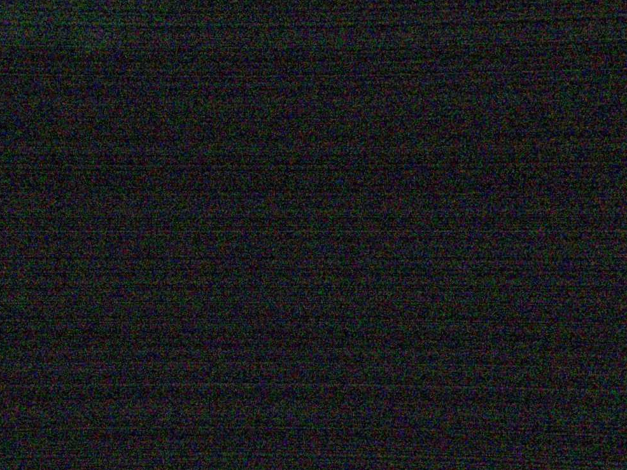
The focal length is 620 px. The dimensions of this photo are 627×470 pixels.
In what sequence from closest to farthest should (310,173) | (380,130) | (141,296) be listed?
(141,296) → (310,173) → (380,130)

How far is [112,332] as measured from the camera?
10.6m

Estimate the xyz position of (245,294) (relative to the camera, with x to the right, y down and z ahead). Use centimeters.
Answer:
(-161, 134, 1459)

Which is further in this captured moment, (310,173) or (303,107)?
(303,107)

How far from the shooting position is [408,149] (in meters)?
19.2

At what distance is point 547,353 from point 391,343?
7.06 feet

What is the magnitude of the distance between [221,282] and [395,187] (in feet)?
23.9

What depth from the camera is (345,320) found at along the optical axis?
12779 millimetres

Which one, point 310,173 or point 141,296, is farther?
point 310,173

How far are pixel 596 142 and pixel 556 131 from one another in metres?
1.04

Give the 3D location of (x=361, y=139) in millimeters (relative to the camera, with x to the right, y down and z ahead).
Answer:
(1502, -3054, 21334)

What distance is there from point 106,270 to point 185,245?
274 cm

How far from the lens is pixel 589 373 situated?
8116mm

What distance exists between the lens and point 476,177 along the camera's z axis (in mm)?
19626

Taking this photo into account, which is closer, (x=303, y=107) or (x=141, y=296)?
(x=141, y=296)

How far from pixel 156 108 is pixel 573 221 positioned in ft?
58.2

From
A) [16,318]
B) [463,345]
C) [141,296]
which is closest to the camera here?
[463,345]

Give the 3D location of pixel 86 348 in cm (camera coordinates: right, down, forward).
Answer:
(-336, 162, 886)

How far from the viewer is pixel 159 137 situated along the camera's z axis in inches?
931

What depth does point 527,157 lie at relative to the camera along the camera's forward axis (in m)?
19.1

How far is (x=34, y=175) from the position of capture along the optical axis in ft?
86.4

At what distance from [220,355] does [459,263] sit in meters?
9.55

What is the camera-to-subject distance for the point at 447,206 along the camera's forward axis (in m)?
19.0
